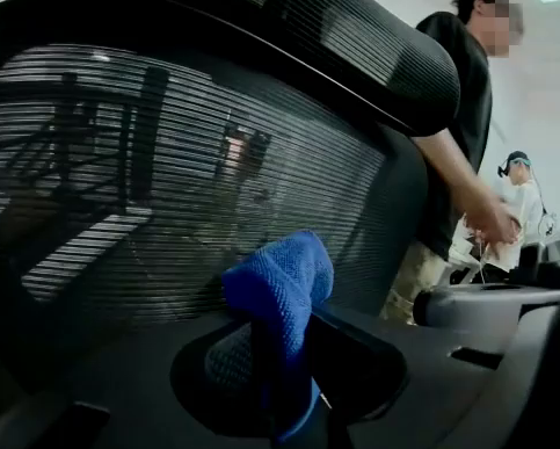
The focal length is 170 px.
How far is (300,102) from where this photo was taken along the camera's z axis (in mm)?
121

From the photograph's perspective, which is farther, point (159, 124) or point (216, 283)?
point (216, 283)

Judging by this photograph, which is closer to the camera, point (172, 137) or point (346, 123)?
point (172, 137)

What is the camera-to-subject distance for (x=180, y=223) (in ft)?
0.350

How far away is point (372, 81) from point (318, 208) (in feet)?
0.426

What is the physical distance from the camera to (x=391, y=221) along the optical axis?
0.757 ft

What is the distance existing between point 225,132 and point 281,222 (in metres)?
0.080

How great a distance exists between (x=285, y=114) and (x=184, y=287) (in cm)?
15.1

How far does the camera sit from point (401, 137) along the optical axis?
195mm

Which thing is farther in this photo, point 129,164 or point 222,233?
point 222,233

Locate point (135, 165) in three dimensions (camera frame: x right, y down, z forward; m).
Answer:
(-0.085, -0.034, 0.083)

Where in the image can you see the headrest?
(298, 20)

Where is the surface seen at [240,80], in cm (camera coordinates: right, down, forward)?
(-2.7, -9.6, 9.6)

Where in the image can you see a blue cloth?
[277,280]

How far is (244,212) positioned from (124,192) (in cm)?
8.0

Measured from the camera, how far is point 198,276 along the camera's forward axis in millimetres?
123

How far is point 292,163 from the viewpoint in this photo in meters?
0.135

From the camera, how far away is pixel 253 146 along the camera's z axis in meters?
0.116

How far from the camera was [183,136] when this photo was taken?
93 millimetres
